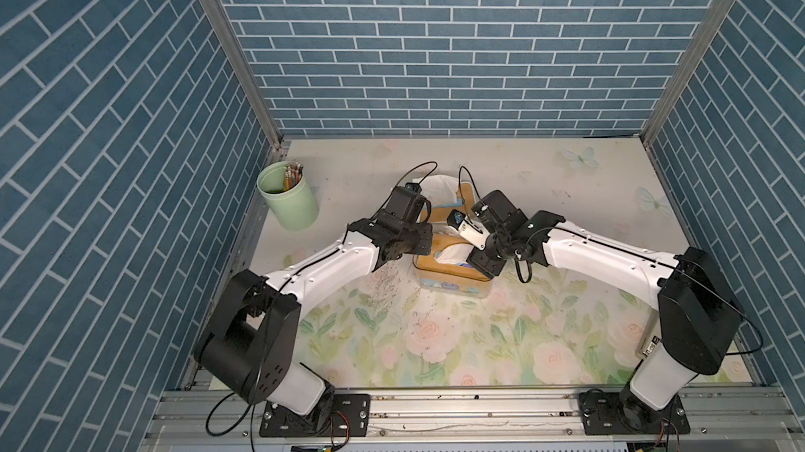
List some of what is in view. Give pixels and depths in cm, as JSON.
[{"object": "pens in cup", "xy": [292, 173], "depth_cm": 90.6}, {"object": "green pen cup", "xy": [295, 207], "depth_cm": 92.6}, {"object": "aluminium base rail", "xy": [547, 414], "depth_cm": 76.8}]
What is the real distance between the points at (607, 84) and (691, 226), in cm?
45.4
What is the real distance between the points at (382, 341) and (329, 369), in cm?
11.6
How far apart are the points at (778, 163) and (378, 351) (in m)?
0.905
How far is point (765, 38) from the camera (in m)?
0.814
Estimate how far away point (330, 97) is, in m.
1.144
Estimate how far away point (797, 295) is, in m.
0.743
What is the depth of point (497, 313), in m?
0.883
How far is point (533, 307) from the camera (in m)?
0.891
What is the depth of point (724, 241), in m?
0.940
